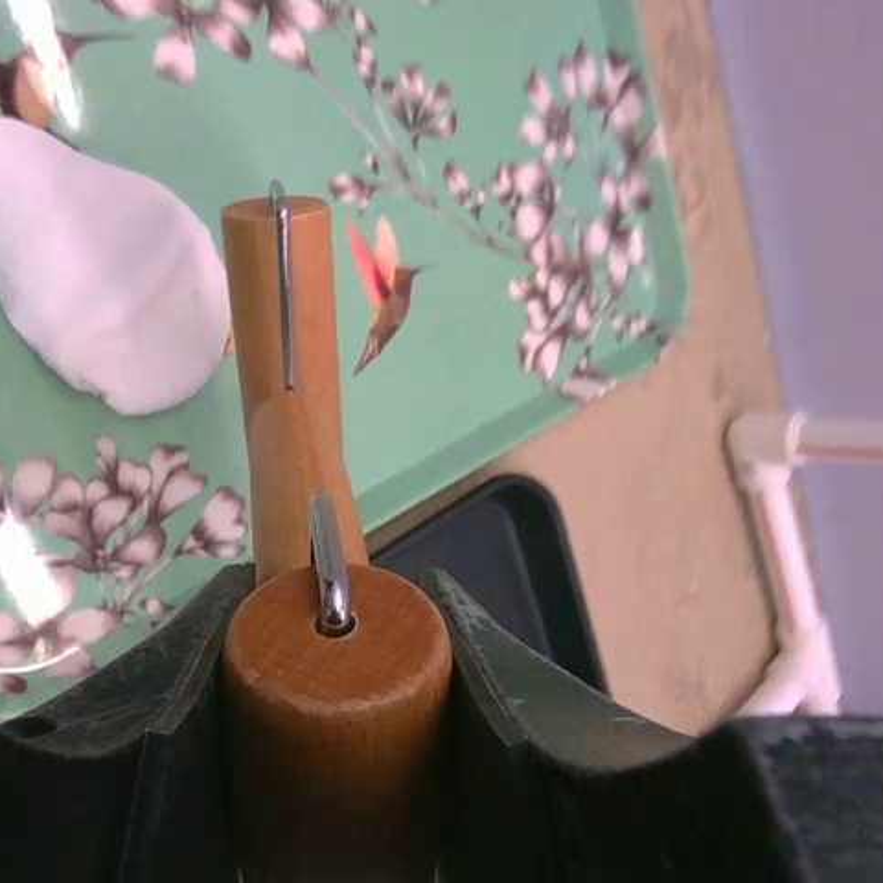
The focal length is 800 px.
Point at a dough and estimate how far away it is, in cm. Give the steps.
Pixel: (94, 249)
Edges: (13, 324), (155, 183)
Size in pixels = √((155 − 13)² + (324 − 183)²) = 200 px
Actual size ≈ 7.5 cm
Depth = focal length × actual size ÷ size in pixels = 800 × 7.5 ÷ 200 = 30.0 cm
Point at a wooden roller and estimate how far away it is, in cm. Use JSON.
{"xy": [339, 685], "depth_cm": 9.4}
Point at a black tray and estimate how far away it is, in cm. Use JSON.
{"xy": [490, 541], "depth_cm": 42.3}
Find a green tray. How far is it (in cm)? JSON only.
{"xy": [35, 516], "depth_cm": 29.0}
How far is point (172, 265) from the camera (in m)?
0.303
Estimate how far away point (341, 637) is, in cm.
10.1
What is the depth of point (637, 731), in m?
0.077
